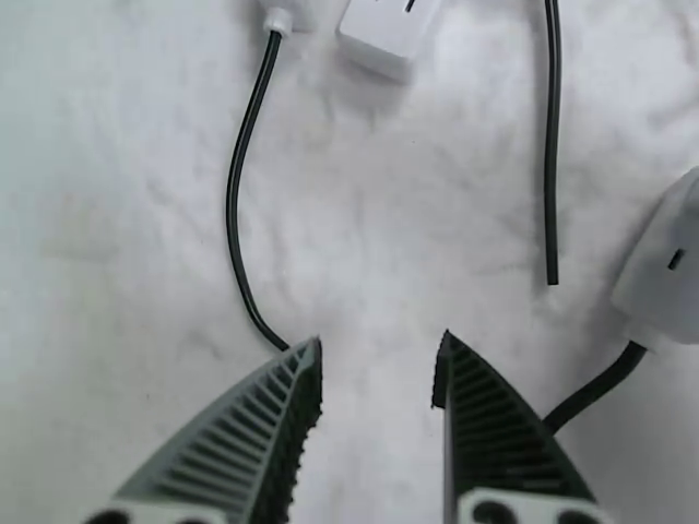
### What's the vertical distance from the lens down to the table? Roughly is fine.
176 millimetres

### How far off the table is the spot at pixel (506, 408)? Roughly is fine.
76 millimetres

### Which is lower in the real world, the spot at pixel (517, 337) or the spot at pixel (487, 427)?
The spot at pixel (517, 337)

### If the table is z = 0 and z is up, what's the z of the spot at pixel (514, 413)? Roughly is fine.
78 millimetres

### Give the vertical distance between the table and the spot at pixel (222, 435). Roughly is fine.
89 millimetres

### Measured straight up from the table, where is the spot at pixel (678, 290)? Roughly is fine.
20 millimetres

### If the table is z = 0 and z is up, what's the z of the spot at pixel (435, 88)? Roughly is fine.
0 millimetres

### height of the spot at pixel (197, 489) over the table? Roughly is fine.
99 millimetres

